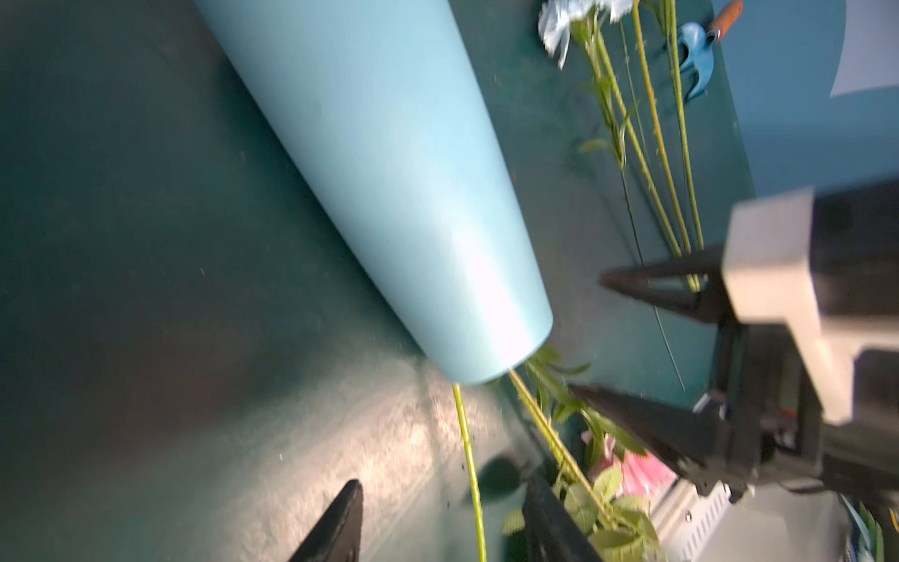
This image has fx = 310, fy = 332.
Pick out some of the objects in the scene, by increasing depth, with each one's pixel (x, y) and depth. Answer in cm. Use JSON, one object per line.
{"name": "light blue vase", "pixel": [379, 105], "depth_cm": 11.3}
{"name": "green flower stem", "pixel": [609, 520], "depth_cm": 23.9}
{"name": "green flower stem", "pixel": [596, 50], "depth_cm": 27.4}

